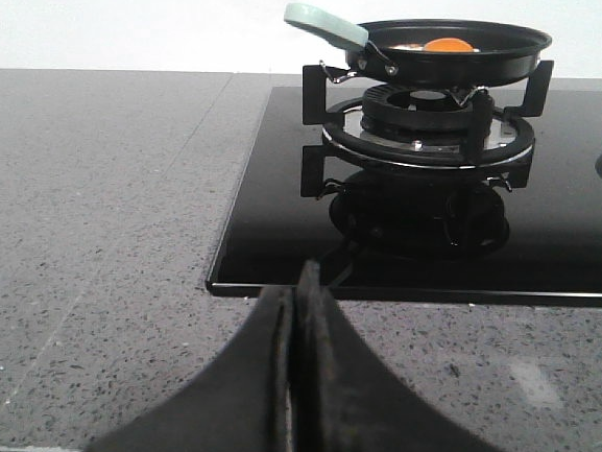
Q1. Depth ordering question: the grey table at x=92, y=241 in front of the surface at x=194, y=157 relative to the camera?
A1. Yes

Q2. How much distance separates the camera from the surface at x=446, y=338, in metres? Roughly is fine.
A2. 0.22 metres or so.

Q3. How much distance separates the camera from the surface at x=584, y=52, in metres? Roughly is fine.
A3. It's 0.68 metres away.

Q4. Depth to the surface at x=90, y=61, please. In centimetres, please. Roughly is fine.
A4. I'd say 70 centimetres.

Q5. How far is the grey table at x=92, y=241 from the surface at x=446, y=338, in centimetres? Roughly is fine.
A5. Roughly 20 centimetres.

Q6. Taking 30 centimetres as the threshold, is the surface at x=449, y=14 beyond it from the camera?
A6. Yes

